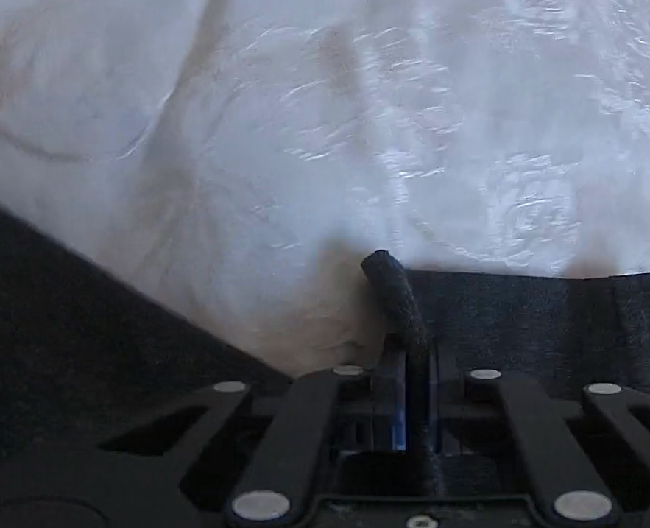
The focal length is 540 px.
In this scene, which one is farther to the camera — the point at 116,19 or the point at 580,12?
the point at 580,12

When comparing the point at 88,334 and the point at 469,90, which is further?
the point at 469,90

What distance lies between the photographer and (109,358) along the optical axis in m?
0.119

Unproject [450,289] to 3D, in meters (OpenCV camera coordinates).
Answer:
(0.037, 0.008, 0.157)

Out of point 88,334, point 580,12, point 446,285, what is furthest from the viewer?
point 580,12

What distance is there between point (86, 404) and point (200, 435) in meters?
0.053

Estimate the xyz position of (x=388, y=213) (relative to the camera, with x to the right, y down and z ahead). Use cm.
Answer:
(2.0, -1.6, 17.0)

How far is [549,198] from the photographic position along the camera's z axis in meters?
0.196

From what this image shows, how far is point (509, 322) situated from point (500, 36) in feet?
0.414

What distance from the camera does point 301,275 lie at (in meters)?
0.155

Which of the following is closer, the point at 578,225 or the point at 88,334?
the point at 88,334

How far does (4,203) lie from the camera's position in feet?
0.435

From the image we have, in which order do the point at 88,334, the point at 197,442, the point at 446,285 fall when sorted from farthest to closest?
the point at 446,285 → the point at 88,334 → the point at 197,442

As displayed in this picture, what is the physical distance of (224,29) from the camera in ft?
0.544

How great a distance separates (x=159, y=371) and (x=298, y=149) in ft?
0.263

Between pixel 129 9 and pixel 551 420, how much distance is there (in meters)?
0.165

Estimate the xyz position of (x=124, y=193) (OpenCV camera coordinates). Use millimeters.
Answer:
(-57, -18, 144)

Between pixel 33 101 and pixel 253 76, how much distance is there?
7.1 centimetres

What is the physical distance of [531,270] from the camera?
0.602 ft

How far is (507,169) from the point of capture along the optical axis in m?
0.192

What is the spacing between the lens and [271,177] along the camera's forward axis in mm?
160

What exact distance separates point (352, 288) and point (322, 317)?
0.043 ft

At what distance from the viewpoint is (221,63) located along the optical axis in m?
0.163
